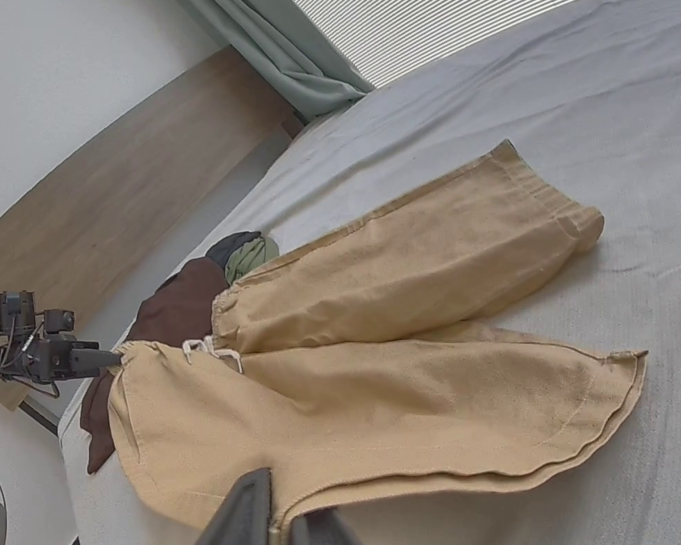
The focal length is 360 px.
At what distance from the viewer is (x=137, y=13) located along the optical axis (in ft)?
3.420

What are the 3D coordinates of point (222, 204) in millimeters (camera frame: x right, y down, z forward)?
(-407, -242, 1200)

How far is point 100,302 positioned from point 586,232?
1.072 meters

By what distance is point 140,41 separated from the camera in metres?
1.053

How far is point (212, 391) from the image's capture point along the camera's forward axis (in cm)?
31.0

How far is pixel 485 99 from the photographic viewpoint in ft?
1.922

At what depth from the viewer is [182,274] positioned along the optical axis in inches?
26.75

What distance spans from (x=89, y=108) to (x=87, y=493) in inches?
43.60

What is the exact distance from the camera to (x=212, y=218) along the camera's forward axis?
116.8cm

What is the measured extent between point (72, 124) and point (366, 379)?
1.183m

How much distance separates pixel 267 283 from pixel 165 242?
71.1cm

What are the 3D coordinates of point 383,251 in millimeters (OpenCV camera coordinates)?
(49, -24, 416)

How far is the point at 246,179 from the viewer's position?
127.7cm

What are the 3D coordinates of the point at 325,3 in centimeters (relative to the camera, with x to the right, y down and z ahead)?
(-1.9, -95.1, 111.2)

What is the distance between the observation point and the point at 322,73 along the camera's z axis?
1.254 metres

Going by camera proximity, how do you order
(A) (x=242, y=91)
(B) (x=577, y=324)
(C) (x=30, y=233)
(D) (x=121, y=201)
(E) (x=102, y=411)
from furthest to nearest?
(A) (x=242, y=91)
(D) (x=121, y=201)
(C) (x=30, y=233)
(E) (x=102, y=411)
(B) (x=577, y=324)

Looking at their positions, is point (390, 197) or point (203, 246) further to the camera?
point (203, 246)

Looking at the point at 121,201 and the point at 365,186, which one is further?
the point at 121,201

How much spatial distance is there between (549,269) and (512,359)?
0.269 ft

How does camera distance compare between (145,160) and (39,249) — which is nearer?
(39,249)

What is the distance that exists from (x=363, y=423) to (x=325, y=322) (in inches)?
4.55

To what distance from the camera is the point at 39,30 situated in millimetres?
800

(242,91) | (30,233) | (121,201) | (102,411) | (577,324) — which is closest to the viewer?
(577,324)
